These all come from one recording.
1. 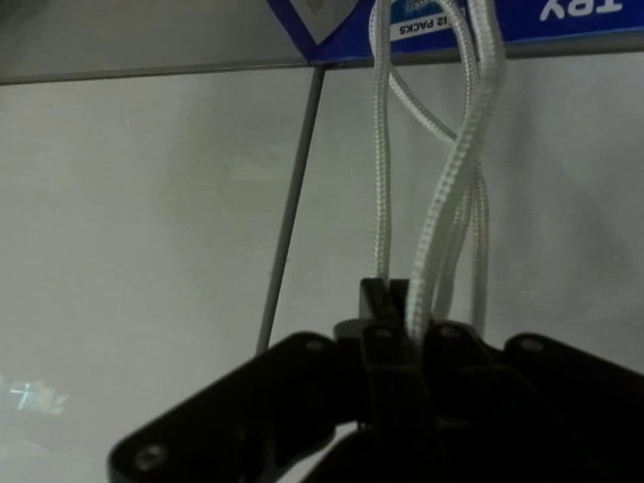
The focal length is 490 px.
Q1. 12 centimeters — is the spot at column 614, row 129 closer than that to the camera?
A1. nope

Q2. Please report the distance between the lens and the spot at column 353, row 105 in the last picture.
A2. 30.1 centimeters

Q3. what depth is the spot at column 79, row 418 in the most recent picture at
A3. 27.0 centimeters

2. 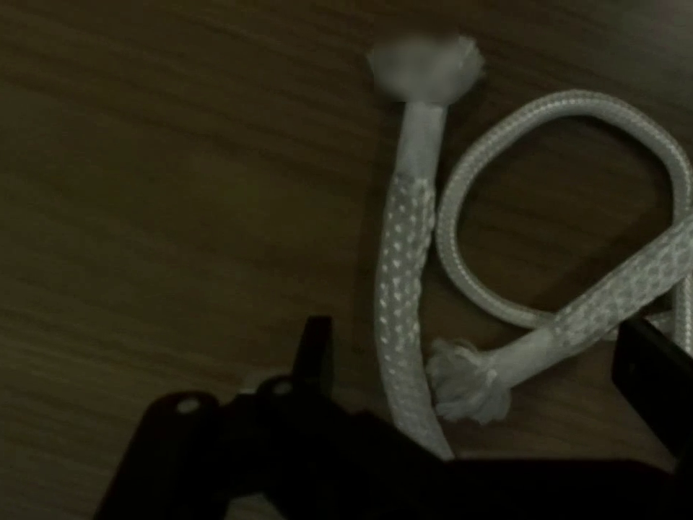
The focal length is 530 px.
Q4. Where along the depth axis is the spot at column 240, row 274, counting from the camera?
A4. 16.7 centimeters

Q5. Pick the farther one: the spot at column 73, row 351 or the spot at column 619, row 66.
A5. the spot at column 73, row 351

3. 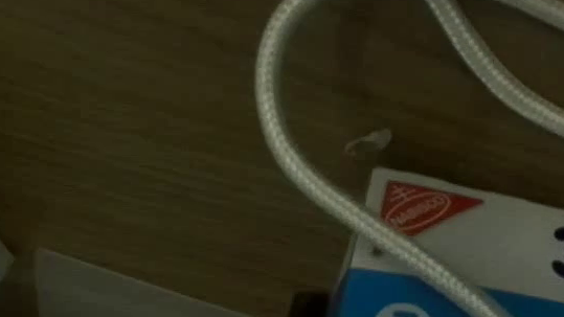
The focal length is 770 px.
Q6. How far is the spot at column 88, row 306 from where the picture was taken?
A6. 34.5 centimeters

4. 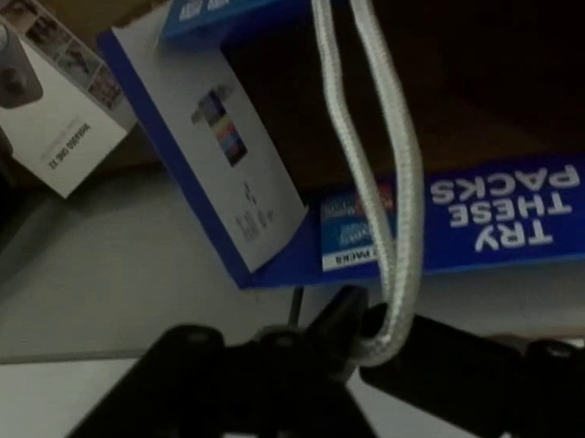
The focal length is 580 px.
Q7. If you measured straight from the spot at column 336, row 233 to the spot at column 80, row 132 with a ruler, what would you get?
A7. 27.2 centimeters

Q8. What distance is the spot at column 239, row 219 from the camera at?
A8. 33.1 centimeters

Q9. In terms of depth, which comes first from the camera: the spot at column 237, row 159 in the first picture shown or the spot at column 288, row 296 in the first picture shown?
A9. the spot at column 288, row 296 in the first picture shown

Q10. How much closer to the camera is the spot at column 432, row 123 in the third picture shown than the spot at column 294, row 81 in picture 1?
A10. 8.9 centimeters

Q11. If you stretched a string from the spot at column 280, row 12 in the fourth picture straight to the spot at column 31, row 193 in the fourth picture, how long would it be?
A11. 48.4 centimeters

